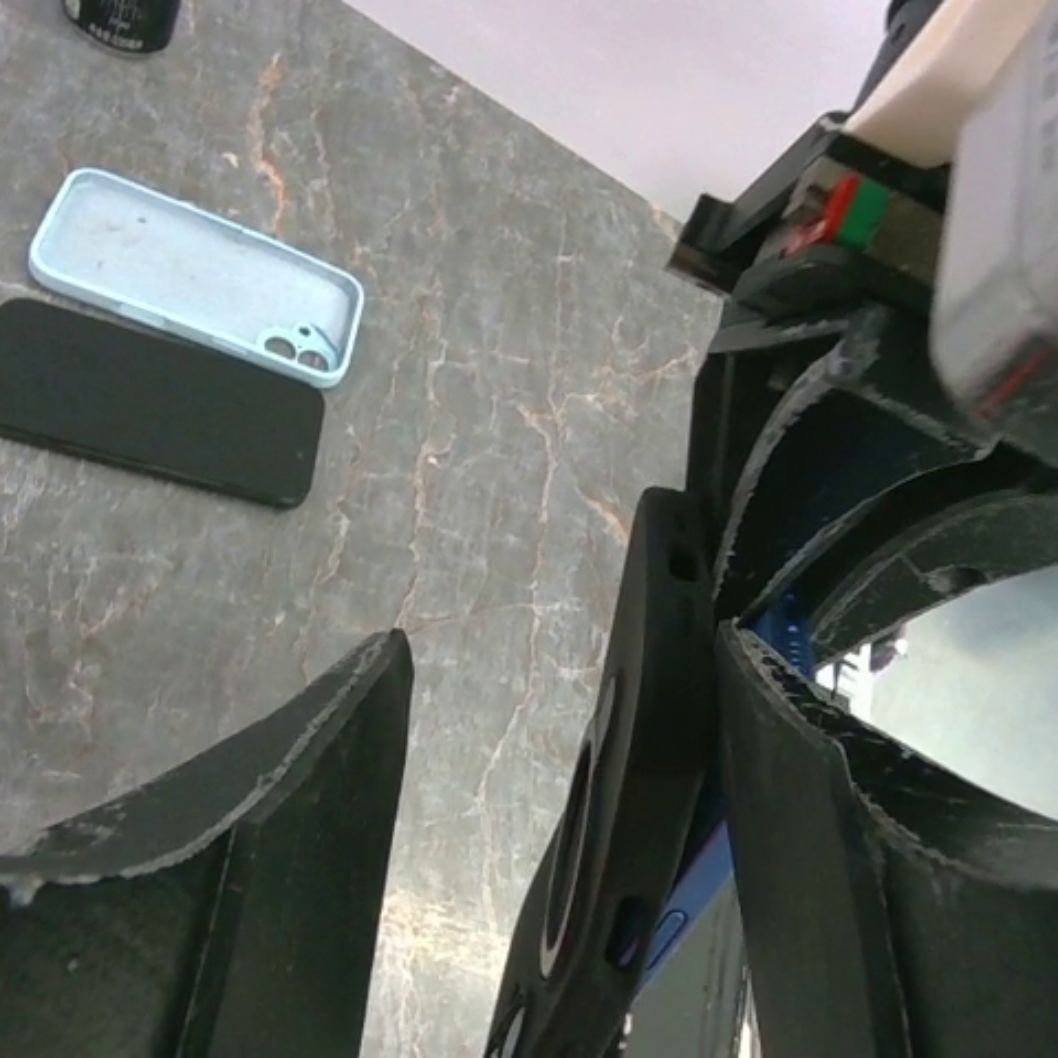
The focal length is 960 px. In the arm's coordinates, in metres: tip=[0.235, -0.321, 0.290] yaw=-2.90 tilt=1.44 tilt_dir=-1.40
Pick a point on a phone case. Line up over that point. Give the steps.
Phone case: at (139, 254)
Where the gripper would land: (244, 917)
Gap right in the picture ≈ -0.103 m
Gap up in the picture ≈ 0.297 m
Picture right, in the arm's axes = (cos(yaw), sin(yaw)) = (cos(-2.90), sin(-2.90)) = (-0.971, -0.239)
Picture up, in the arm's axes = (-sin(yaw), cos(yaw)) = (0.239, -0.971)
Move = gap right × picture right + gap up × picture up = -0.103 × (-0.971, -0.239) + 0.297 × (0.239, -0.971) = (0.171, -0.264) m
Target = tip + move = (0.235, -0.321) + (0.171, -0.264) = (0.406, -0.585) m
Distance to move = √(0.171² + (-0.264)²) = 0.315 m
Lined up before moving (within 0.02 m)? 0.315 ≥ 0.02, so no
